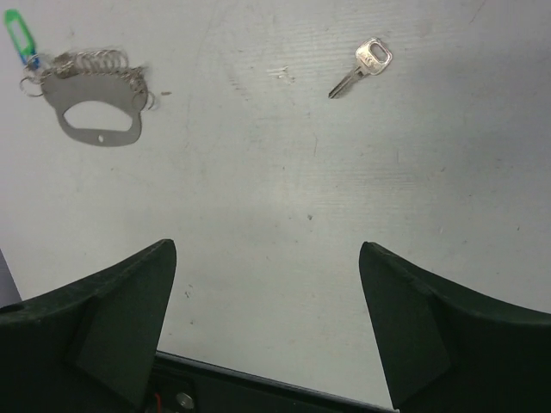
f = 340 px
(1) how far sideways is the small bare silver key from the tool tip
Use m.
Solution: Compared with the fingertips, the small bare silver key sits off to the side by 0.077 meters right.
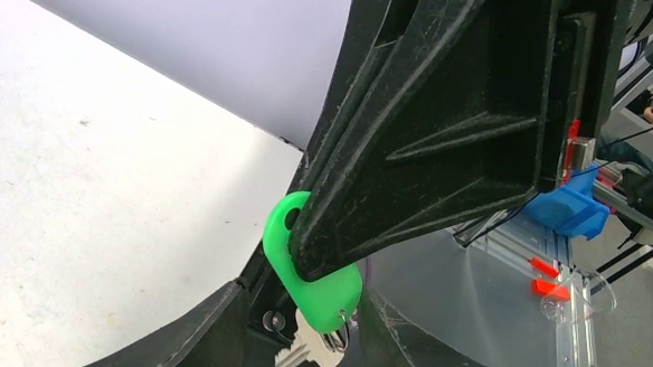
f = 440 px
(2) how far sideways is the key from the tool tip
Use m.
Solution: Compared with the fingertips, the key sits off to the side by 0.003 meters right.
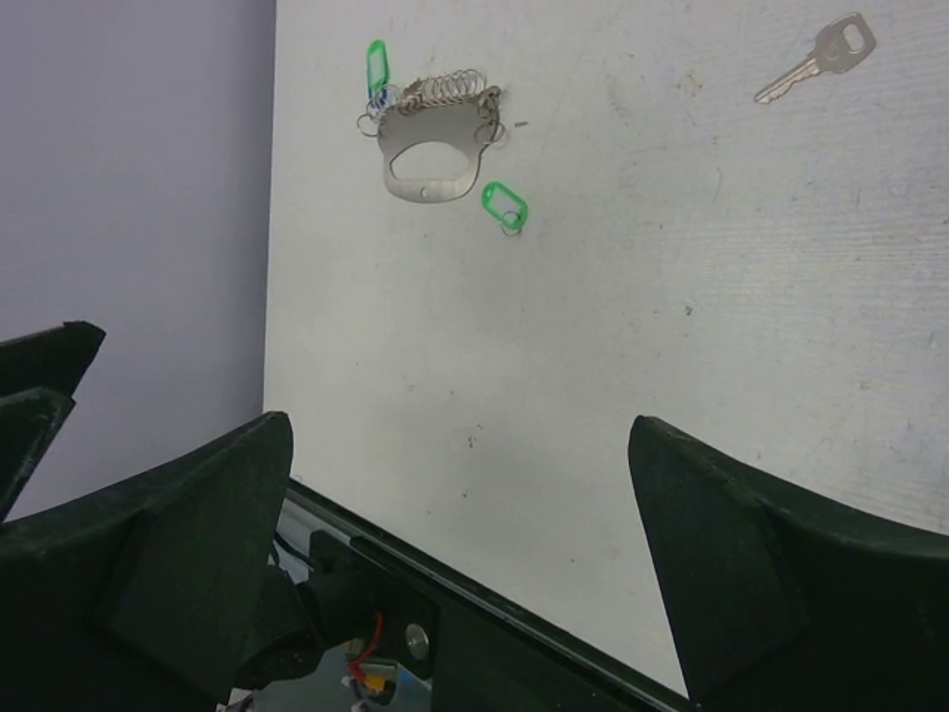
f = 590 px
(3) how far sideways is the green plastic tag located at column 506, row 206 from the tool tip
Use m.
Solution: Compared with the fingertips, the green plastic tag located at column 506, row 206 sits off to the side by 0.028 meters right.
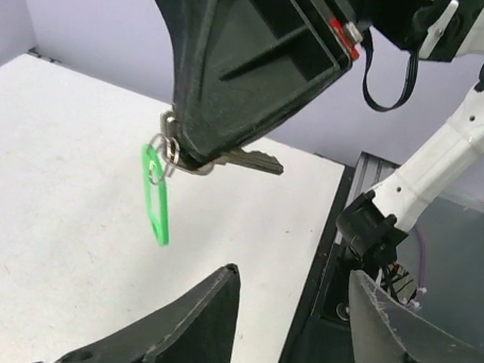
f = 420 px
(4) how far sideways is the green plastic tag from the tool tip
Use m.
Solution: Compared with the fingertips, the green plastic tag sits off to the side by 0.050 meters left.
